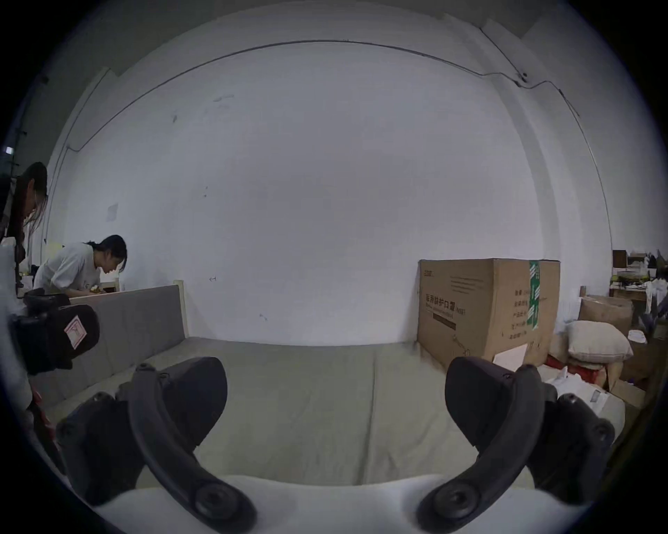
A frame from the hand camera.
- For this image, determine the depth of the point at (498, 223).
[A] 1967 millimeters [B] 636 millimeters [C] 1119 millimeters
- C
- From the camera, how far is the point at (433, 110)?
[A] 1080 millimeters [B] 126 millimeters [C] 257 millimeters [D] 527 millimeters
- A
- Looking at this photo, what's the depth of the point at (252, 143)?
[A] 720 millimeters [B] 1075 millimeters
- B
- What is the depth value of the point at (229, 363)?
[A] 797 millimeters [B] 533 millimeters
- A
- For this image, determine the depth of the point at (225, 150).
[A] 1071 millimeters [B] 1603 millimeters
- A
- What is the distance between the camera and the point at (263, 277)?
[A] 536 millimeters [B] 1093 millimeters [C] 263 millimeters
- B
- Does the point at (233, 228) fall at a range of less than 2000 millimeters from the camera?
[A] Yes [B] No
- A
